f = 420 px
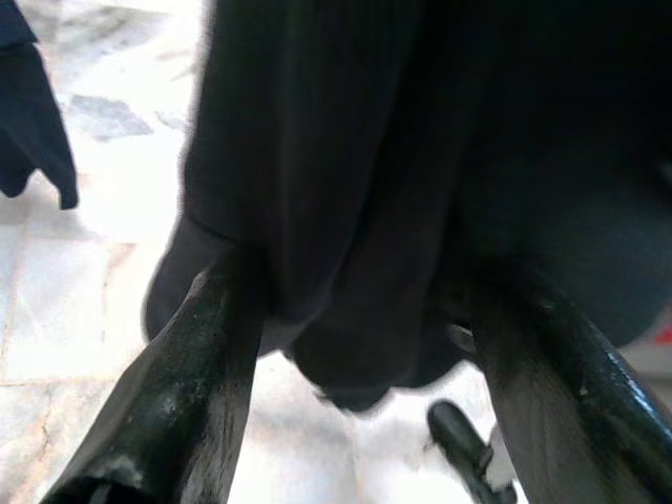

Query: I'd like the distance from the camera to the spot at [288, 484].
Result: about 64.2 cm
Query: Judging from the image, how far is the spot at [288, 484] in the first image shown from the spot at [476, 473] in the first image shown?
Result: about 29.4 cm
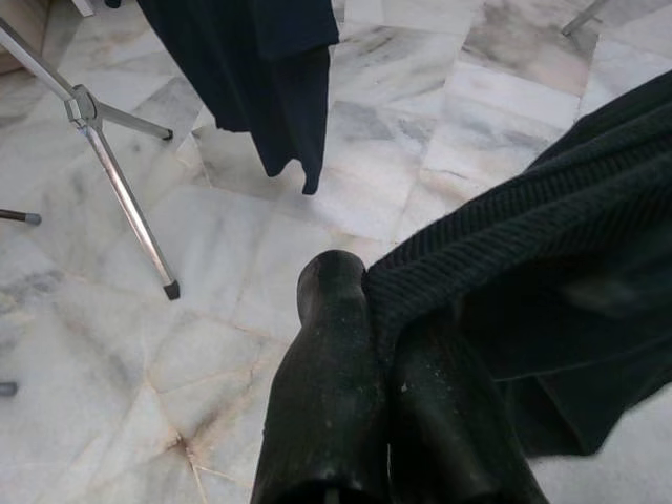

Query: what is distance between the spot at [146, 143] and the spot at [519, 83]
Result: about 92.4 cm
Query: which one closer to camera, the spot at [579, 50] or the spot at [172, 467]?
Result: the spot at [172, 467]
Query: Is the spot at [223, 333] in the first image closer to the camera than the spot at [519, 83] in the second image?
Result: yes
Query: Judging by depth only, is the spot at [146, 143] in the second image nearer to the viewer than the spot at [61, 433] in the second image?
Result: no
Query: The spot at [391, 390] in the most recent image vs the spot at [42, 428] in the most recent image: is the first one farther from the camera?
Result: no
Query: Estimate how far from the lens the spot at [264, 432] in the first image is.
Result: about 67.7 cm
